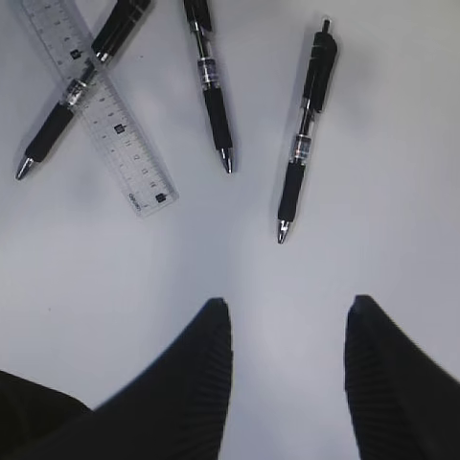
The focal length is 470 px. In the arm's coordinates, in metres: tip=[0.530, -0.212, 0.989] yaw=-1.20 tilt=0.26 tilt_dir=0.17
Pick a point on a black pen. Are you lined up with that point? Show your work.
Black pen: pixel (323, 57)
Where the gripper would land: (265, 199)
Gap right in the picture ~ 0.038 m
Gap up in the picture ~ 0.092 m
Picture right, in the arm's axes = (cos(yaw), sin(yaw)) = (cos(-1.20), sin(-1.20)) = (0.362, -0.932)
Picture up, in the arm's axes = (-sin(yaw), cos(yaw)) = (0.932, 0.362)
Move = gap right * picture right + gap up * picture up = 0.038 * (0.362, -0.932) + 0.092 * (0.932, 0.362) = (0.100, -0.002) m
Target = tip + move = (0.530, -0.212) + (0.100, -0.002) = (0.630, -0.214) m
Distance to move = sqrt(0.100**2 + (-0.002)**2) = 0.100 m
Lined up (within 0.02 m)? 0.100 >= 0.02, so no
